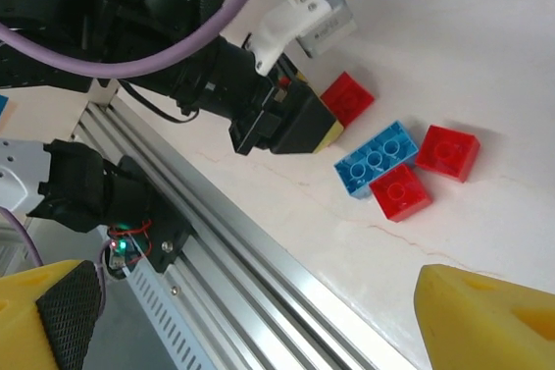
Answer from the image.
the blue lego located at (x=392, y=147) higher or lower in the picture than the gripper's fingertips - higher
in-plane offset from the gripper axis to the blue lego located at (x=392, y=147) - 0.108 m right, 0.067 m down
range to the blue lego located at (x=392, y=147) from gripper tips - 0.237 m
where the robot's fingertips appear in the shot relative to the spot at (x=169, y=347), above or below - above
